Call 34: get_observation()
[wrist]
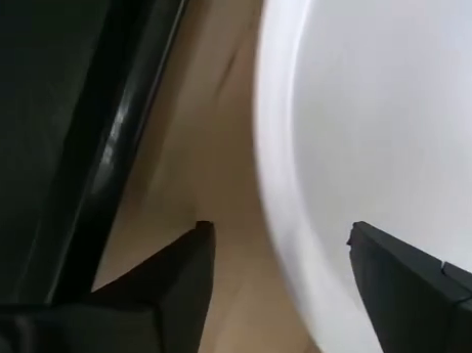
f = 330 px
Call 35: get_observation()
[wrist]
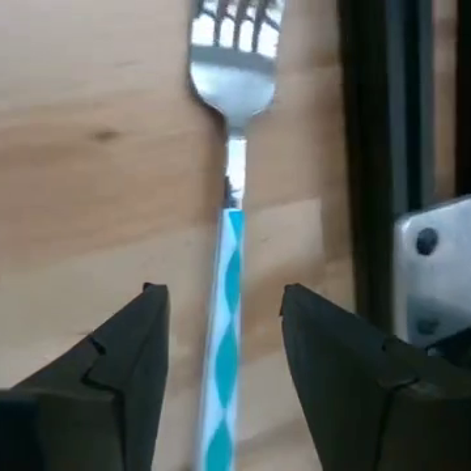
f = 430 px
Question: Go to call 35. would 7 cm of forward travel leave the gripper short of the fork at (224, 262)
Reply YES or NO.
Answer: NO

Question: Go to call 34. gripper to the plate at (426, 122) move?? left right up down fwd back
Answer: The three-part move needed to put the fingertips on the plate at (426, 122) is 5.4 cm to the right, 3.3 cm up and 3.4 cm forward.

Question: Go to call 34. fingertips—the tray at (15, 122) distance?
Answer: From the end effector fingertips to the tray at (15, 122) it is 9.2 cm.

